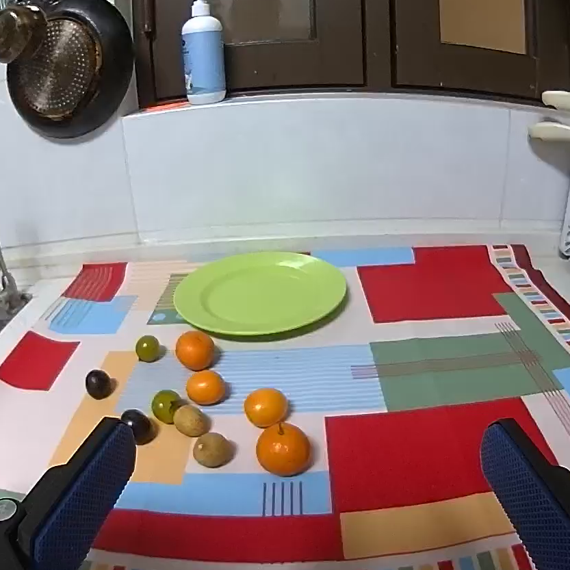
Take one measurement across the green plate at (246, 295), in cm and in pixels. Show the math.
True size: about 21.5 cm
Opposite edges: (174, 293), (345, 293)
Apparent size = 345 - 174 = 171 px
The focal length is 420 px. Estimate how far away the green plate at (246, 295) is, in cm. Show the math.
Depth = focal length * true size / apparent size = 420 * 21.5 / 171 = 52.8 cm
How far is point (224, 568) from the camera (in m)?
0.224
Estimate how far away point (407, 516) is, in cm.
25.6
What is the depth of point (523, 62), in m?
0.562
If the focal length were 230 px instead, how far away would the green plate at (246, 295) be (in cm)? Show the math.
Depth = focal length * true size / apparent size = 230 * 21.5 / 171 = 28.9 cm
